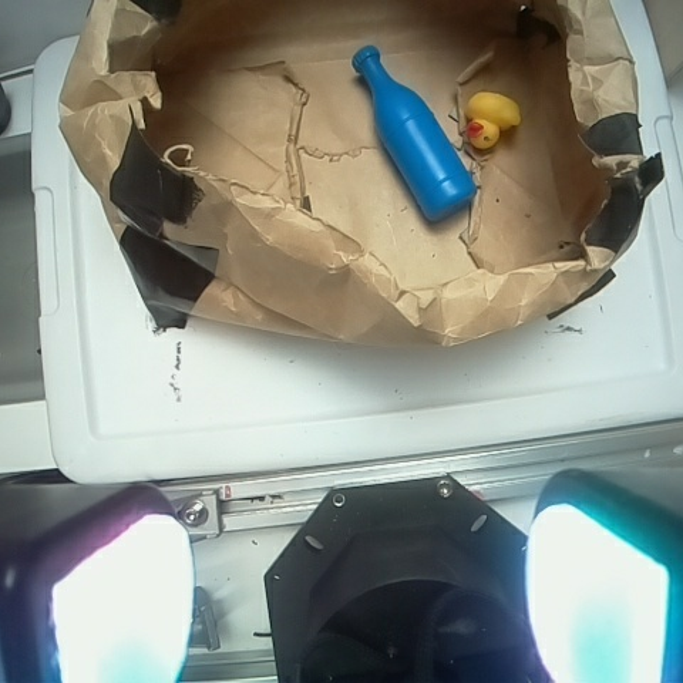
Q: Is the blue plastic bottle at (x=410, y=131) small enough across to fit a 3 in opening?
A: yes
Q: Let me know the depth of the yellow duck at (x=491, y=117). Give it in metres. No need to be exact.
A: It's roughly 0.27 m from the lens.
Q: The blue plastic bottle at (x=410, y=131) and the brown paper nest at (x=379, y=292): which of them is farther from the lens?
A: I'd go with the blue plastic bottle.
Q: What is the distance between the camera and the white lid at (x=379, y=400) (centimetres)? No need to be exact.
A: The camera is 28 cm from the white lid at (x=379, y=400).
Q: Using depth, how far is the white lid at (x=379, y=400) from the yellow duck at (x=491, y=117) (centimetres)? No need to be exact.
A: Somewhere around 18 cm.
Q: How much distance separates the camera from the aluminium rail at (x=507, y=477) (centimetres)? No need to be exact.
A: It's about 28 cm away.
